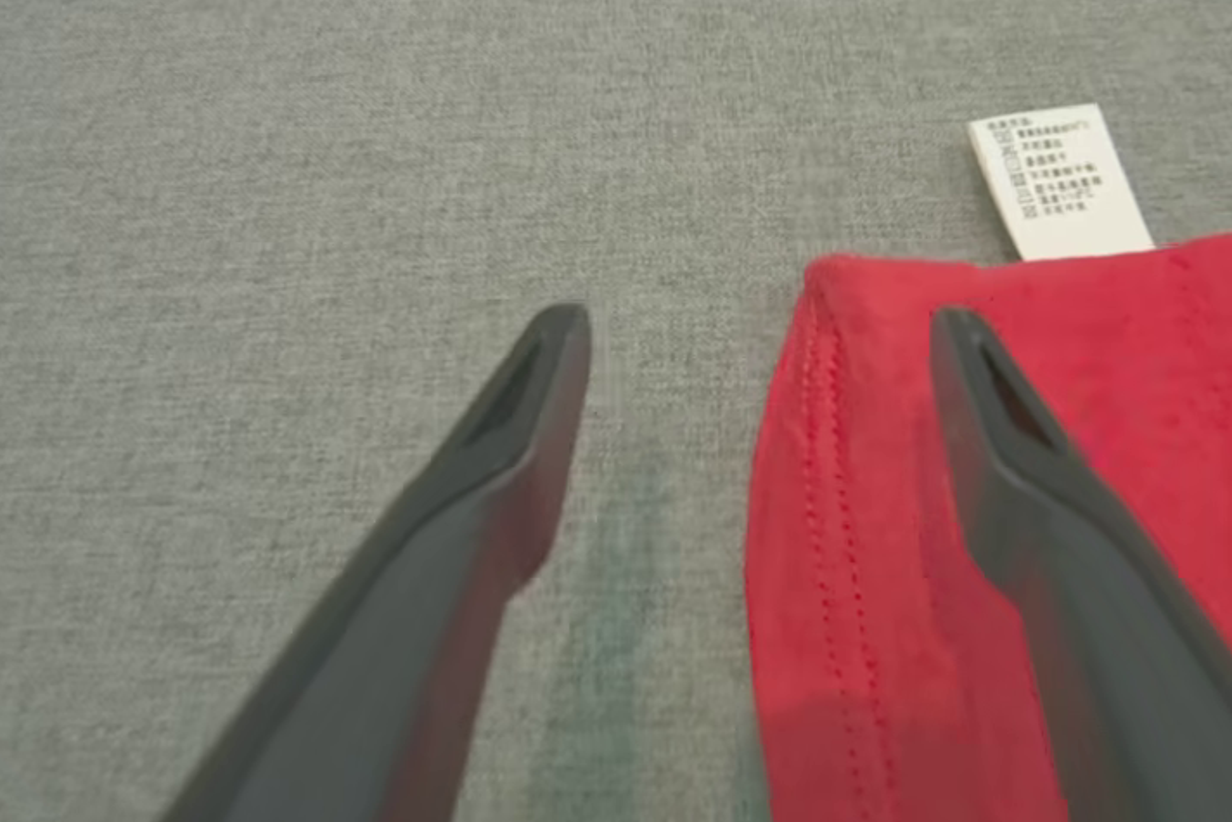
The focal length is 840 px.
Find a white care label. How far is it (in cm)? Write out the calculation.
Pixel: (1047, 153)
Edge pixels: (1029, 112), (1087, 255)
Span in the image = sqrt((1087 - 1029)^2 + (255 - 112)^2) = 154 px
Physical span: about 3.0 cm
Depth = focal length * physical span / span in the image = 840 * 3.0 / 154 = 16.4 cm
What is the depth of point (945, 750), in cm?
11.7
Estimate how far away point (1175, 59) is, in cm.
17.5
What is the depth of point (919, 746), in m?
0.117
